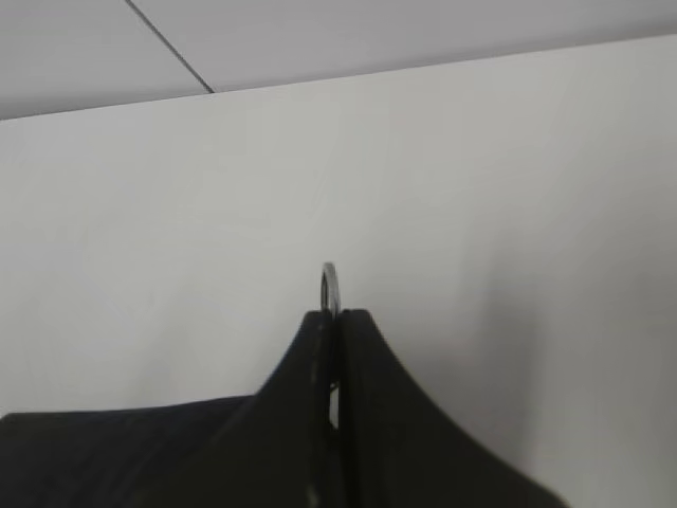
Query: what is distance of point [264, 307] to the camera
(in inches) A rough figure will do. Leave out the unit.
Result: 12
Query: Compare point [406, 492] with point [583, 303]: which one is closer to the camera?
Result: point [406, 492]
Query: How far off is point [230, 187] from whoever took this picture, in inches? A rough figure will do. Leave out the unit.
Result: 15
